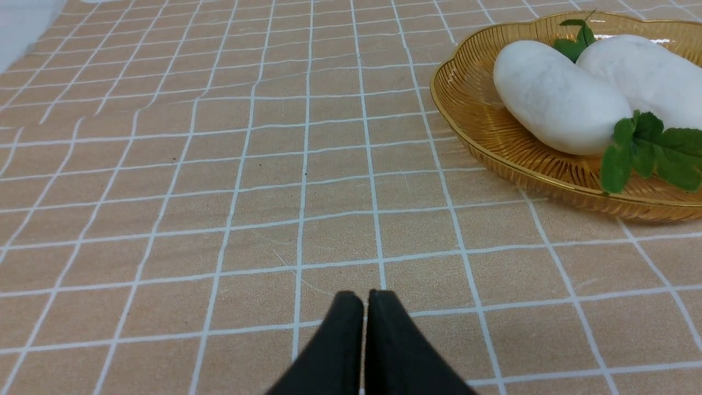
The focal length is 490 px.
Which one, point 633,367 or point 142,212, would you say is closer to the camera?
point 633,367

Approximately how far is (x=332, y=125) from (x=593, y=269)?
218 mm

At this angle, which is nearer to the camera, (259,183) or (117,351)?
(117,351)

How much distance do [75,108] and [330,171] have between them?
0.877 feet

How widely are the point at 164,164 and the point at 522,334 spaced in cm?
27.9

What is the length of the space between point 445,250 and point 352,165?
0.103m

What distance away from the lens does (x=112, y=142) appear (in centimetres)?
40.6

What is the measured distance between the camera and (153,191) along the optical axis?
0.354 metres

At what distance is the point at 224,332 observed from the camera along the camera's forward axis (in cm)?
26.0

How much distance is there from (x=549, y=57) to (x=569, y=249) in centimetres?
14.3

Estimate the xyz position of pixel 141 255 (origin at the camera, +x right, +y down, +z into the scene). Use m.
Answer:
(-0.131, 0.032, 0.307)

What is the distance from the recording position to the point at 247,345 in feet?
0.829

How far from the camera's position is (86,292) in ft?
0.948

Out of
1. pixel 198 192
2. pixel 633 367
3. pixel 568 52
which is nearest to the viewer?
pixel 633 367

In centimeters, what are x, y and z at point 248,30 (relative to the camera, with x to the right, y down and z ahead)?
(-11.7, -19.4, 55.6)

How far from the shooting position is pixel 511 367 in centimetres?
23.3

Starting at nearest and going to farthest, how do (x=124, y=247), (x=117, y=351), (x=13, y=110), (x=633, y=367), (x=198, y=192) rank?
(x=633, y=367), (x=117, y=351), (x=124, y=247), (x=198, y=192), (x=13, y=110)

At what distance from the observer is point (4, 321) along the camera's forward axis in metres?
0.279

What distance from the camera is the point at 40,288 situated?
294mm

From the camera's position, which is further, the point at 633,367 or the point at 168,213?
the point at 168,213

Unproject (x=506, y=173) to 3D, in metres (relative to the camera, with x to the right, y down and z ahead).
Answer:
(0.092, -0.018, 0.298)

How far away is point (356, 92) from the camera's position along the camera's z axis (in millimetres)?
434

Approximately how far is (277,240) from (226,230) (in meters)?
0.036
